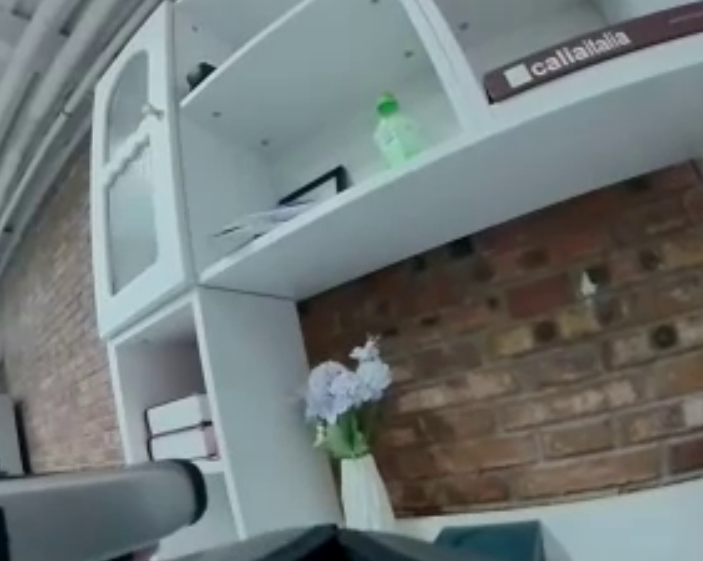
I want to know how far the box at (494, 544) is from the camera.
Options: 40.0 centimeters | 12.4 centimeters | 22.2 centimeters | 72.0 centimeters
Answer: 40.0 centimeters
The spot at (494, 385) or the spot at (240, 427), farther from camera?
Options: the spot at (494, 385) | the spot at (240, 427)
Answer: the spot at (494, 385)
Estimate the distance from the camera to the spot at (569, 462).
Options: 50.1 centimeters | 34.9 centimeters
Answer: 50.1 centimeters
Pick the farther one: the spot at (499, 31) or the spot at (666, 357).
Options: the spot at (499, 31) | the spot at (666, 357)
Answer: the spot at (499, 31)
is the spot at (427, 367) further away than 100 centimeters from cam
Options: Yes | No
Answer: No
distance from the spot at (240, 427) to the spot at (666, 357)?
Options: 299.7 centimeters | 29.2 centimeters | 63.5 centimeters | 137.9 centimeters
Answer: 63.5 centimeters
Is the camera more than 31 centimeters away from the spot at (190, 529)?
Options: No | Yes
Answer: Yes
